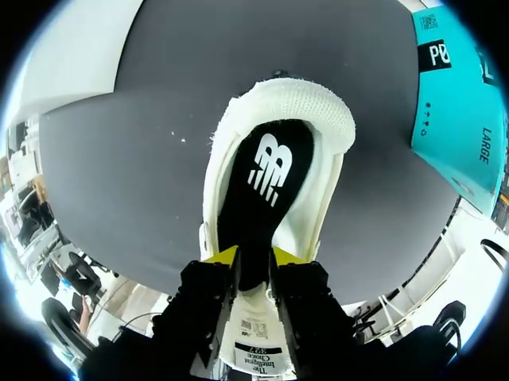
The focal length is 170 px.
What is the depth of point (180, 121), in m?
0.152
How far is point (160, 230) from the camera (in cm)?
20.9
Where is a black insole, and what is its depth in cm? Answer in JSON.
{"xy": [274, 156], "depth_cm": 12.8}
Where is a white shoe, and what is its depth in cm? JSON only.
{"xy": [283, 136], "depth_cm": 12.1}
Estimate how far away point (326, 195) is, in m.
0.098
